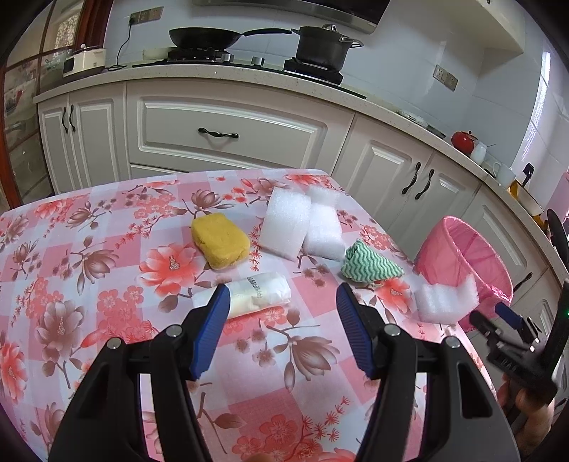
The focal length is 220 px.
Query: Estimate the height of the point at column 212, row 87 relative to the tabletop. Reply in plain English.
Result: Its height is 13.0 centimetres.
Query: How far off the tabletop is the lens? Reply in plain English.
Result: It's 20.4 centimetres up.
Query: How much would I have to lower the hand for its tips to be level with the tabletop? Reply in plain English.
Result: The drop is 9.4 centimetres.
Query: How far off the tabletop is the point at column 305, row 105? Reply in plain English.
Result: Its height is 12.8 centimetres.
